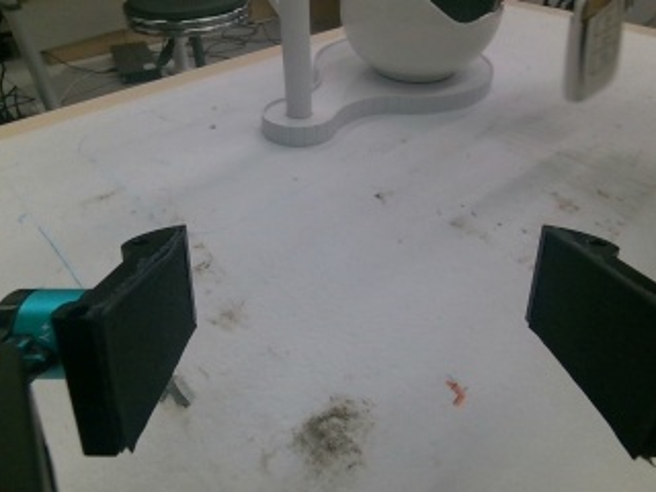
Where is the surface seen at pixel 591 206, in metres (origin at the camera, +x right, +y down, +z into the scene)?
(0.166, -0.025, 0.281)

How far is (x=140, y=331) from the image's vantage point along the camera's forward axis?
79 mm

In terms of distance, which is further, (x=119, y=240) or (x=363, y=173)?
(x=363, y=173)

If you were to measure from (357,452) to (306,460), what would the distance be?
19 millimetres

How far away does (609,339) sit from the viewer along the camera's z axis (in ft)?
0.264

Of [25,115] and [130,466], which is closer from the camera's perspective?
[130,466]

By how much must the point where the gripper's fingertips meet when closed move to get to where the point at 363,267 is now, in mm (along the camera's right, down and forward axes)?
(11, 4, 124)

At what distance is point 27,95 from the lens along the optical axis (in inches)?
66.48

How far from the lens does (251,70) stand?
17.53 inches

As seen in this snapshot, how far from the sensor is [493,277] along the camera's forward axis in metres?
0.233

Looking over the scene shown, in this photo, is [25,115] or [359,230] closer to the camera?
[359,230]

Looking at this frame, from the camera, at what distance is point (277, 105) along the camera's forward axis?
35.5 centimetres

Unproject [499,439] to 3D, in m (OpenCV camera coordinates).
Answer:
(0.065, 0.074, 0.170)

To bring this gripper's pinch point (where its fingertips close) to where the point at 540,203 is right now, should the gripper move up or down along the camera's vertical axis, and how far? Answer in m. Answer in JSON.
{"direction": "up", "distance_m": 0.034}

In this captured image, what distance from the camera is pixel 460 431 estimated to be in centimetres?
17.2

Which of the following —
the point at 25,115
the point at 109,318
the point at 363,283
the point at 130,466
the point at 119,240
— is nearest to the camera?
the point at 109,318

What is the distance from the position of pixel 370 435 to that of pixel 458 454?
0.033 metres

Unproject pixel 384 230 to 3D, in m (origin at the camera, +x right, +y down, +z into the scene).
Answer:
(0.033, -0.009, 0.260)

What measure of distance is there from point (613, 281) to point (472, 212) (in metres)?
0.201

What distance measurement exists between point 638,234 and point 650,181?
6.7 cm

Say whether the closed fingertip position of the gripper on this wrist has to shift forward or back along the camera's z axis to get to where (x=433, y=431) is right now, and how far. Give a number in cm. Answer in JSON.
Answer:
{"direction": "forward", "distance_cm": 5.8}

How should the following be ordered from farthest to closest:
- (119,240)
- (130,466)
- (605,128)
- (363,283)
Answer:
1. (605,128)
2. (119,240)
3. (363,283)
4. (130,466)

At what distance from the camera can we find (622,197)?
288 mm

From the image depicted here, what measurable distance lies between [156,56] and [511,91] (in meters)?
2.105

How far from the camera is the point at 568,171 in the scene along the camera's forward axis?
0.311m

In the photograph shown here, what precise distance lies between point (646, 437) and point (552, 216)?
0.736ft

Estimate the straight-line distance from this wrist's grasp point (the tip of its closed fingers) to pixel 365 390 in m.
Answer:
0.088
